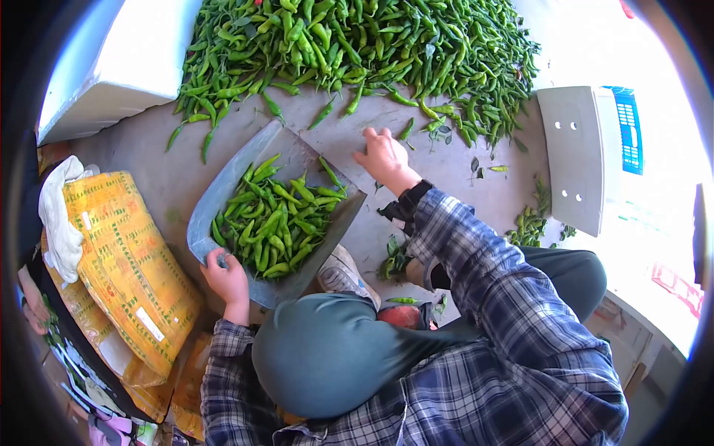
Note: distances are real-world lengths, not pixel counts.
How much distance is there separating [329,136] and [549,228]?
0.921 metres

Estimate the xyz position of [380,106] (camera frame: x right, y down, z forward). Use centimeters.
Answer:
(4.3, -28.7, 46.1)

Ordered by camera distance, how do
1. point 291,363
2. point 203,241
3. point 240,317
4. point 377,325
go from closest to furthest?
point 291,363 < point 377,325 < point 240,317 < point 203,241

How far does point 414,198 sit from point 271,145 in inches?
12.67

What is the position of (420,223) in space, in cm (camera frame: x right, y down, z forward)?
(8.6, -1.4, 32.9)

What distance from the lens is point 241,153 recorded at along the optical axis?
0.375 m

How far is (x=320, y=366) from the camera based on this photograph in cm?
14.6

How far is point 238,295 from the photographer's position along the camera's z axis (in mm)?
353

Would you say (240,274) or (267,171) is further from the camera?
(267,171)

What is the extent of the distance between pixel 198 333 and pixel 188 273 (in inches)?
7.67

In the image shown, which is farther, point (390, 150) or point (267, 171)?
point (267, 171)

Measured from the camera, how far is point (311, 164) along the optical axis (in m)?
0.472

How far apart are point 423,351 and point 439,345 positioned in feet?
0.141

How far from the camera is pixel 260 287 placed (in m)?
0.467

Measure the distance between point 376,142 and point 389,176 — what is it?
74 millimetres

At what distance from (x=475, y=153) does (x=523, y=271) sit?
43.8cm

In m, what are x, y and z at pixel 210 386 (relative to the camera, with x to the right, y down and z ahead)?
(-0.234, 0.239, 0.234)

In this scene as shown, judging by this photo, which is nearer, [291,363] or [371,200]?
[291,363]

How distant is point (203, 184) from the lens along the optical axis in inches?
17.13

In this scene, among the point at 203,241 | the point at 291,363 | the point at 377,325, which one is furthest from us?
the point at 203,241

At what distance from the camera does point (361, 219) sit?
547mm

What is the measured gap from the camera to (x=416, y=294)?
0.642 metres

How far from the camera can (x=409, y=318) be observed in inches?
22.96
